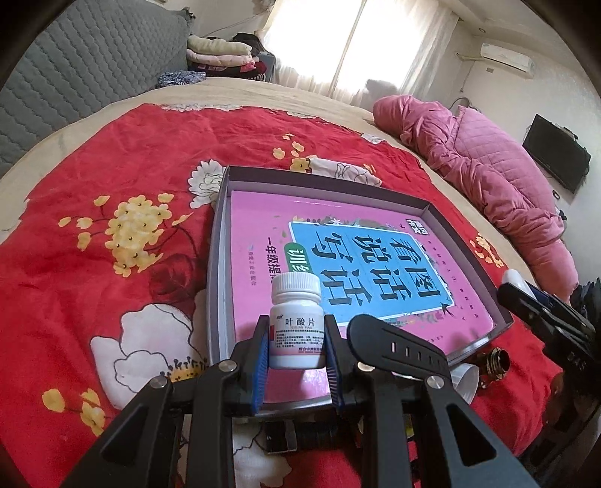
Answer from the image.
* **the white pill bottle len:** 46 millimeters
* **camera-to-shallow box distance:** 272 millimeters
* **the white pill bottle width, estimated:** 25 millimeters
